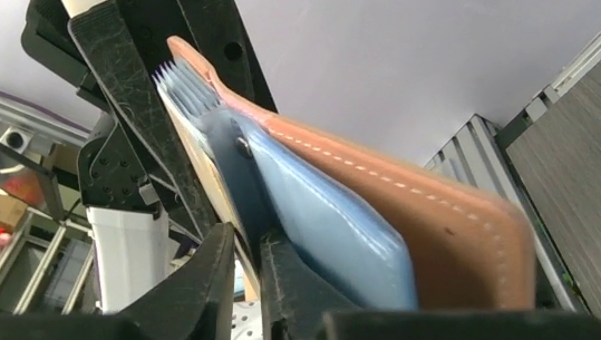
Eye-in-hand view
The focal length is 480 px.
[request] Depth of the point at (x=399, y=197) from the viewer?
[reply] 9.7 centimeters
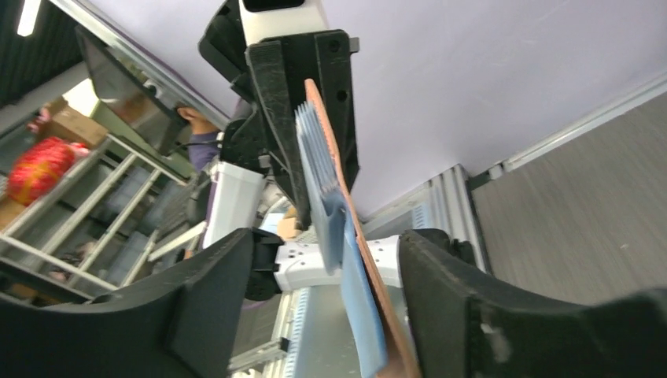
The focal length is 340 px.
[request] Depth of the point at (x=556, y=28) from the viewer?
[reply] 54.2 centimeters
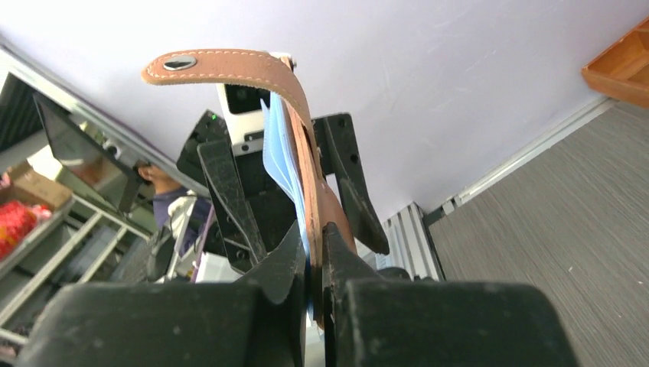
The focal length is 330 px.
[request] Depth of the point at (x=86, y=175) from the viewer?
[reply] 70.9 centimeters
